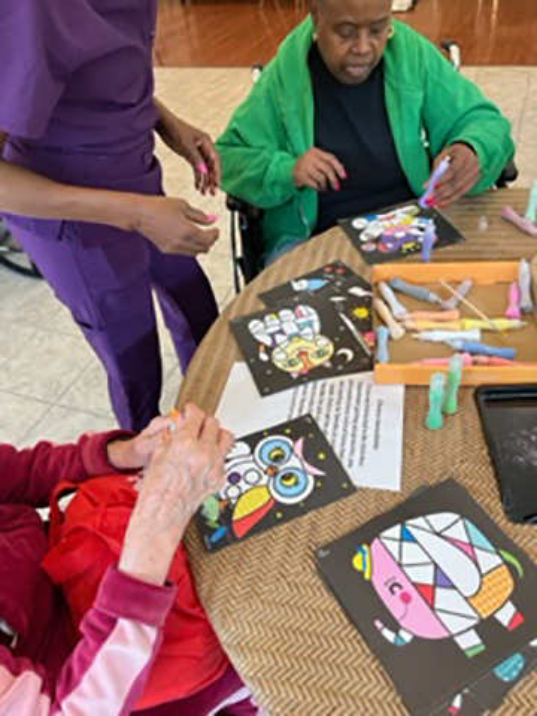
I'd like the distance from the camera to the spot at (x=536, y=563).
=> 1.41 m
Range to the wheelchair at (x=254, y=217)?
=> 2.22 m
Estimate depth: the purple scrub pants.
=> 1.96 m
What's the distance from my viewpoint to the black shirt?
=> 2.20 m
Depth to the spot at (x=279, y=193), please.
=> 2.13 m
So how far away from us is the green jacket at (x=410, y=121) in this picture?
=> 2.15 m
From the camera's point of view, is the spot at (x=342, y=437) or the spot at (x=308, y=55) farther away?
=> the spot at (x=308, y=55)
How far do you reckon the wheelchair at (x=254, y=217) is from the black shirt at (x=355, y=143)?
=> 0.27 m
